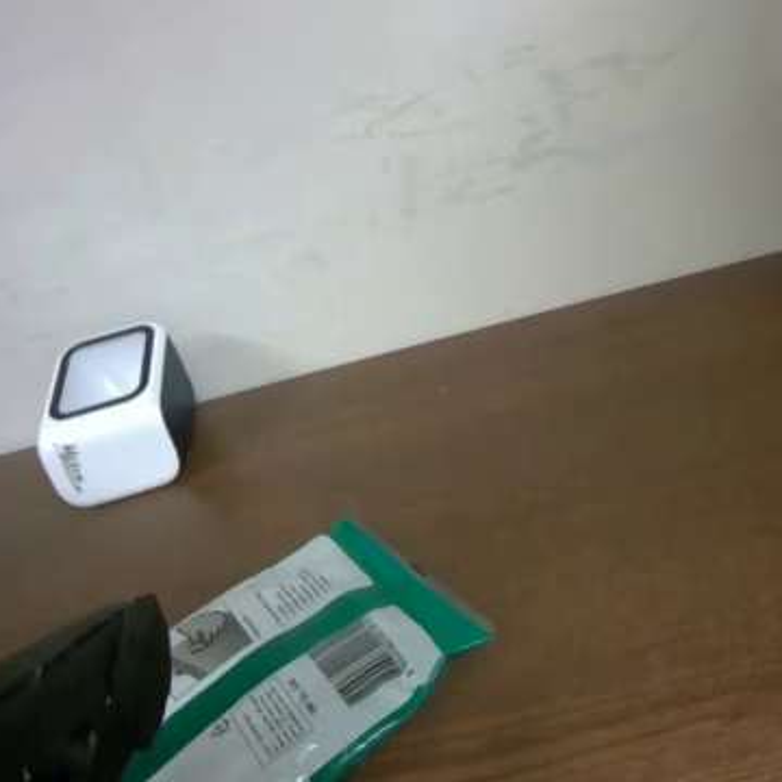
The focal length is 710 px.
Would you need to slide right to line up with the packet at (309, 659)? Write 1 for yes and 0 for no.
0
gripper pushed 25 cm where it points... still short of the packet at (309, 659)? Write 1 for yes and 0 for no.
0
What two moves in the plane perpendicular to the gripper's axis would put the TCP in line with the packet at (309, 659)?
left by 8.4 cm / down by 16.7 cm
